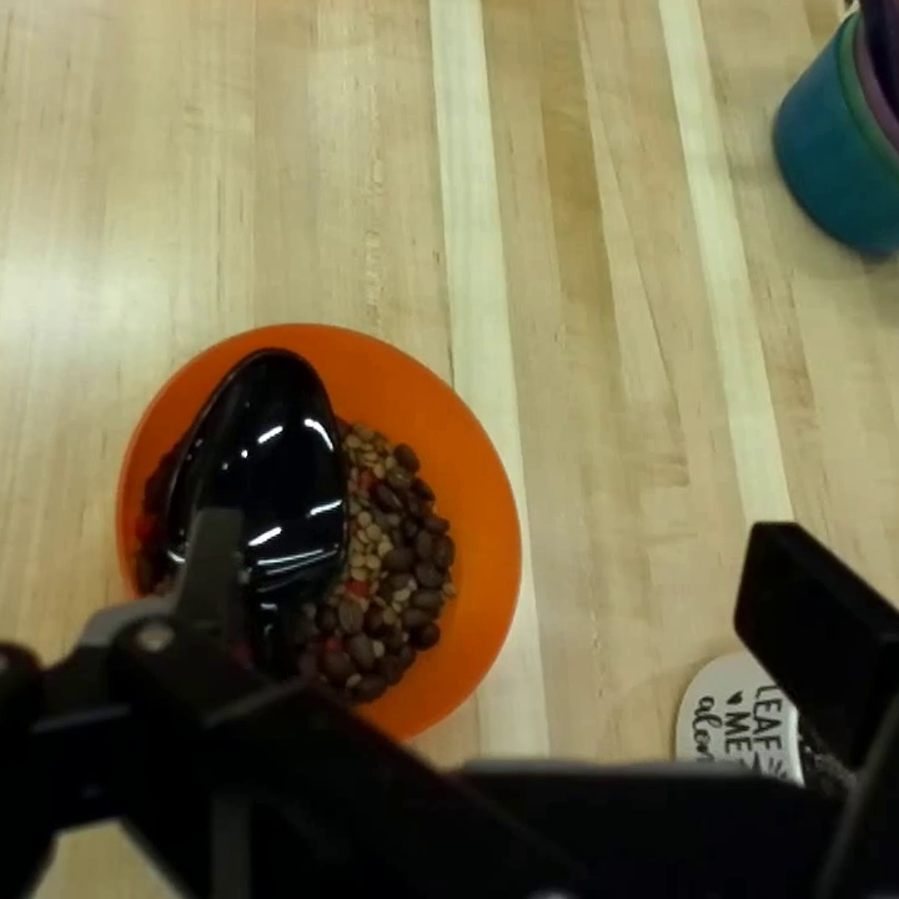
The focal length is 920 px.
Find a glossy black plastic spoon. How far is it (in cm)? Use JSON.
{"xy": [257, 466], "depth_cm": 24.7}
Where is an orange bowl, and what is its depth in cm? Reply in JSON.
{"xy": [391, 395], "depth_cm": 28.6}
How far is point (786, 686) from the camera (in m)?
0.146
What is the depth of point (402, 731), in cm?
25.6
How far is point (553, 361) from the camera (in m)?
0.360
